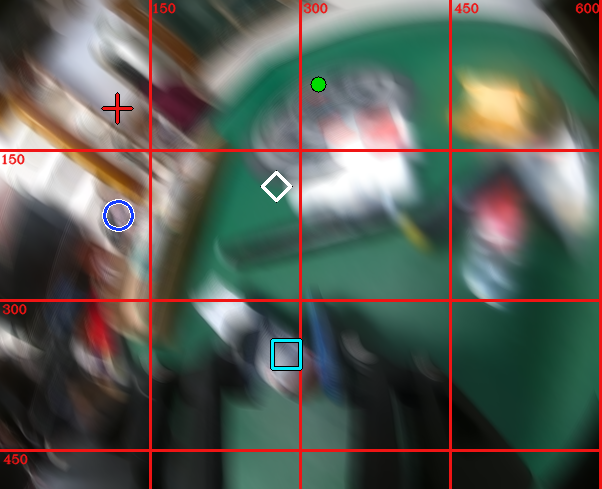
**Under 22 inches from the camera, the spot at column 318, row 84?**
Yes

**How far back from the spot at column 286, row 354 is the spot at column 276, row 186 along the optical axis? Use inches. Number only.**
4.2

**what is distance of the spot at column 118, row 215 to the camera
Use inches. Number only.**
49.8

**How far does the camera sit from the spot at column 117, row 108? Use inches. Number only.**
48.8

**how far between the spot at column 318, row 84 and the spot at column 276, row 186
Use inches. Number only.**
7.6

